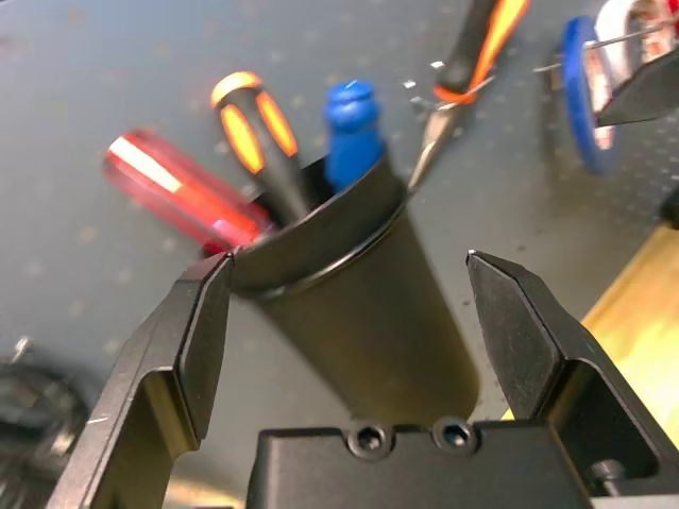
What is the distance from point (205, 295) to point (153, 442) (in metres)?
0.033

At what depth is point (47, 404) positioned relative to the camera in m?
0.169

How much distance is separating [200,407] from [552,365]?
7.3cm

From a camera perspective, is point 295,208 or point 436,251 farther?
point 436,251

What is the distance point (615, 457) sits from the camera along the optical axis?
7.3 centimetres

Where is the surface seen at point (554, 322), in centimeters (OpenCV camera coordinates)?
(4.6, 1.5, 8.9)

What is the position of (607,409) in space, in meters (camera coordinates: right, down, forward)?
(0.049, 0.028, 0.075)

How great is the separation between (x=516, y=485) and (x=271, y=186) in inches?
6.02

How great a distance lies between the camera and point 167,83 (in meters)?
0.184

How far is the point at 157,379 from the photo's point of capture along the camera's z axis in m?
0.076

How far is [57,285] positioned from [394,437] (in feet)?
0.561

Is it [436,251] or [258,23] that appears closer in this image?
[258,23]

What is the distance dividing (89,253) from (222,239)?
2.43 inches

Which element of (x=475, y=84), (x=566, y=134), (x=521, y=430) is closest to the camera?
(x=521, y=430)

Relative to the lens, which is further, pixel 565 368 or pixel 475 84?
pixel 475 84

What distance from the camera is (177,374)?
0.078 metres

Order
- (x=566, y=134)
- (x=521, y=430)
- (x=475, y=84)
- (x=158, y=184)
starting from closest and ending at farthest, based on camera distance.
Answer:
(x=521, y=430) < (x=158, y=184) < (x=475, y=84) < (x=566, y=134)

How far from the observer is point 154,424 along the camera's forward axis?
0.077 meters

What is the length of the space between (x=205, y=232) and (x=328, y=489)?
13.2cm

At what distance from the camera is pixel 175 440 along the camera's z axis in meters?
0.084

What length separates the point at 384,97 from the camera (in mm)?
234

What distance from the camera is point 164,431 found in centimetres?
8.1

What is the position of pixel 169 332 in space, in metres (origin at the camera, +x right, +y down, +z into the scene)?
(-0.034, 0.016, 0.084)
